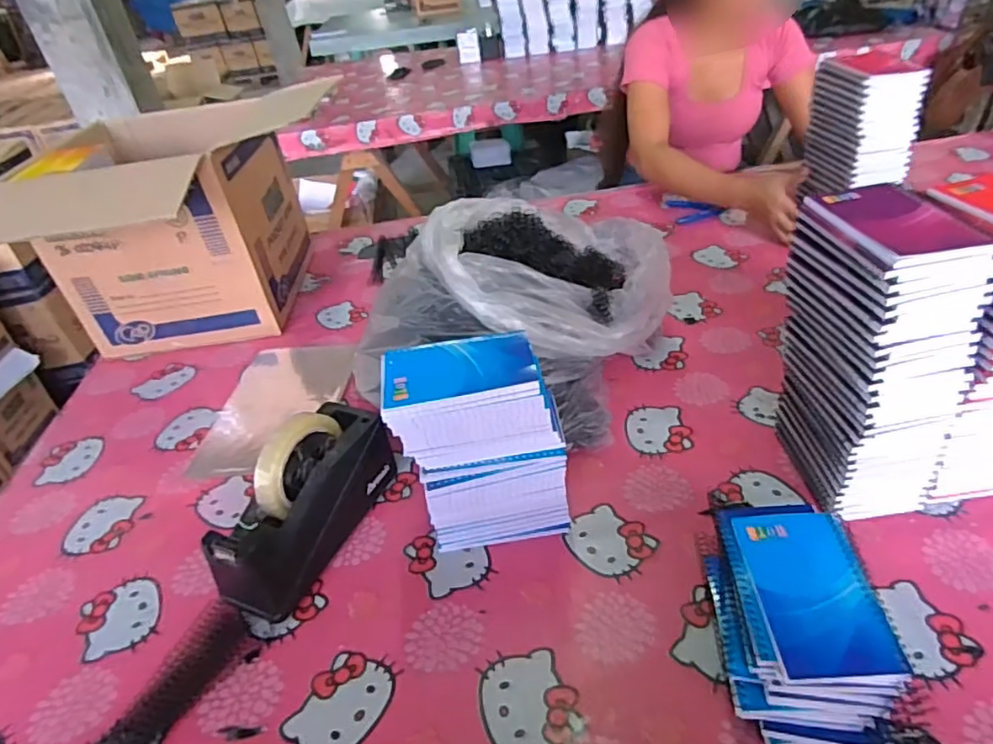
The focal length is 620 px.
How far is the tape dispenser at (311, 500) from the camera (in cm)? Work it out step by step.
Edges: (371, 411), (225, 603)
Physical span ≈ 23.9 cm
Span in the image = √((371 − 225)² + (603 − 411)²) = 241 px
Depth = focal length × physical span ÷ span in the image = 620 × 23.9 ÷ 241 = 61.5 cm
